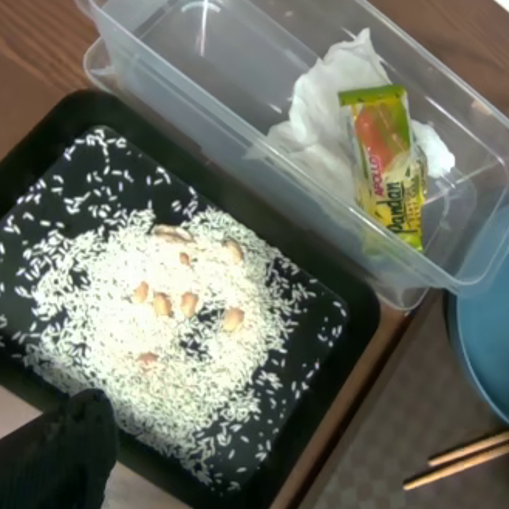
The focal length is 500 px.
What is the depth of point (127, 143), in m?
0.384
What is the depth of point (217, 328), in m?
0.374
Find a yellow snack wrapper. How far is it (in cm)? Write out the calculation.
Location: (389, 174)
Edges: (355, 176), (424, 164)
Size in the image = sqrt((424 - 355)^2 + (176 - 164)^2) = 70 px
Physical size ≈ 5.5 cm
Distance from the camera = focal length * physical size / size in the image = 500 * 5.5 / 70 = 39.3 cm
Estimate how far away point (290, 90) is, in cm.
43.0
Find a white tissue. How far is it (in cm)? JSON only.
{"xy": [310, 140], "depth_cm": 40.5}
